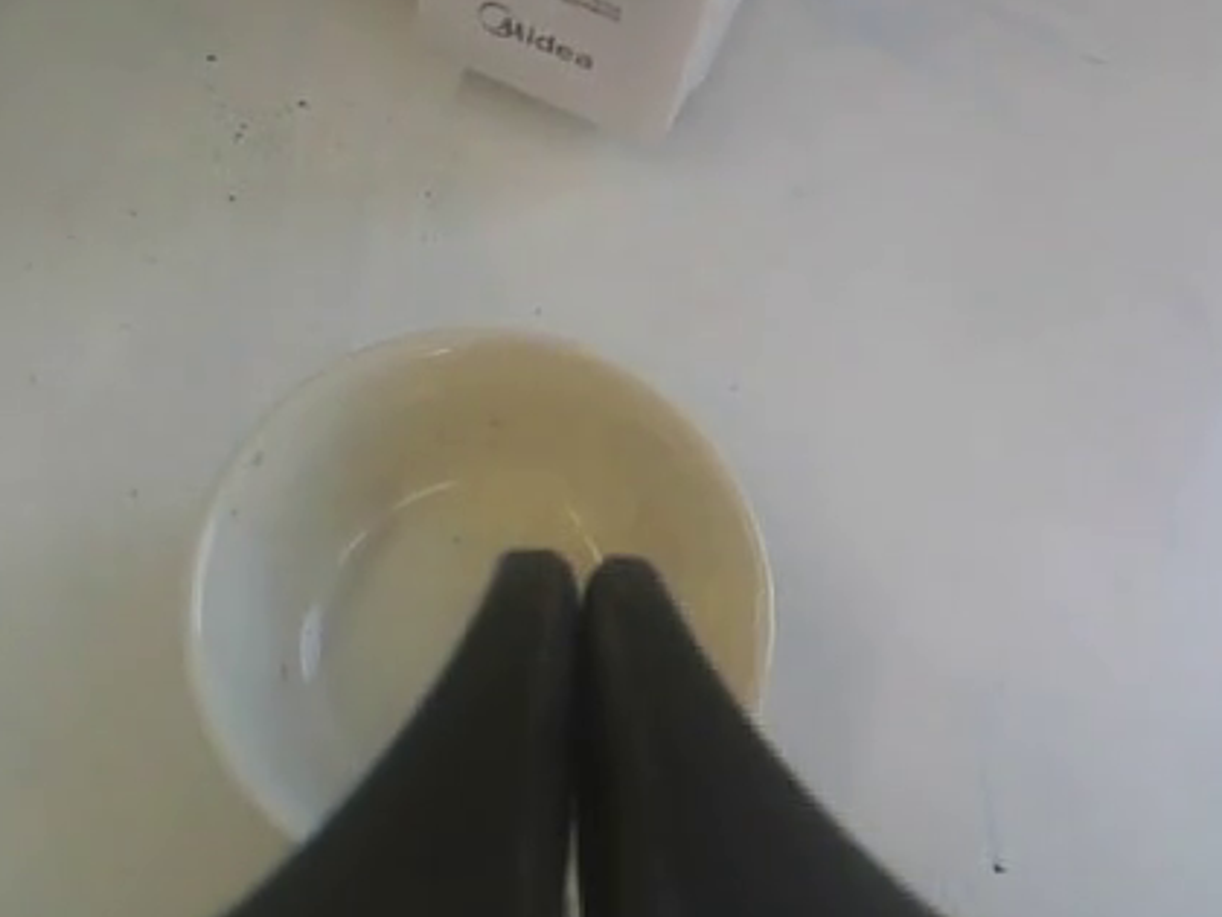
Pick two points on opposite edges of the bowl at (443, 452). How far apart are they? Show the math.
True size ~ 13.1 cm
Edge pixels: (190, 634), (732, 478)
Apparent size = sqrt((732 - 190)**2 + (634 - 478)**2) = 564 px
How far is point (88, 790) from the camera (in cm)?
34.5
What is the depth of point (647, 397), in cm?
35.7
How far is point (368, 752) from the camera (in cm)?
35.4
